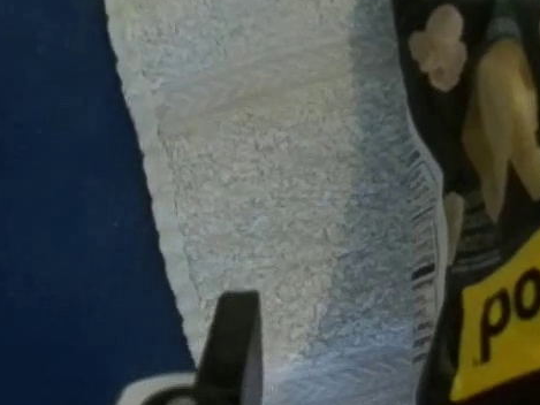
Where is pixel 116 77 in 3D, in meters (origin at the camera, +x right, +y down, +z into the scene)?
(-0.043, -0.036, 0.247)

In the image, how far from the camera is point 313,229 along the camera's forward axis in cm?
24.5

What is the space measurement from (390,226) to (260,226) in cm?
3.8

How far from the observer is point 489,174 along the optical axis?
0.618 ft

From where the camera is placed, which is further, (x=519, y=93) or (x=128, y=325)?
(x=128, y=325)

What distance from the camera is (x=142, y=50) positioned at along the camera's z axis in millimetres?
243

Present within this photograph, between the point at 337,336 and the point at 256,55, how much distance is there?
3.33 inches

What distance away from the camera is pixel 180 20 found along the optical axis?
0.239 m

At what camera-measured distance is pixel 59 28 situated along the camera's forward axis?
0.247 metres

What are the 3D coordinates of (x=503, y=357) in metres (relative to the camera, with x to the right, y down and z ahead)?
(0.048, 0.032, 0.169)

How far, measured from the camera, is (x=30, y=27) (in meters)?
0.247

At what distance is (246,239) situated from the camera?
0.807ft

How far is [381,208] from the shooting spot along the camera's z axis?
242mm

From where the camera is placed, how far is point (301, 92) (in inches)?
9.49

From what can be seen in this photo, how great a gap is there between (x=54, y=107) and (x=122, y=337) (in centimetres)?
7.0

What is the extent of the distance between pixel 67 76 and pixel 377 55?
3.50 inches

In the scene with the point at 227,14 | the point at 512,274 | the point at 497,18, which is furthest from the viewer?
the point at 227,14

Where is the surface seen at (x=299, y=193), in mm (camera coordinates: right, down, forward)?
(9, -2, 244)

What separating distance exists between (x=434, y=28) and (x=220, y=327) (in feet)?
0.343

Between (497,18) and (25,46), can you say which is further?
(25,46)

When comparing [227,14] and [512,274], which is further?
[227,14]

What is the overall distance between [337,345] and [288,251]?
0.031 meters

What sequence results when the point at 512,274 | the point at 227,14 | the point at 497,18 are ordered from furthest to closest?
the point at 227,14 → the point at 497,18 → the point at 512,274
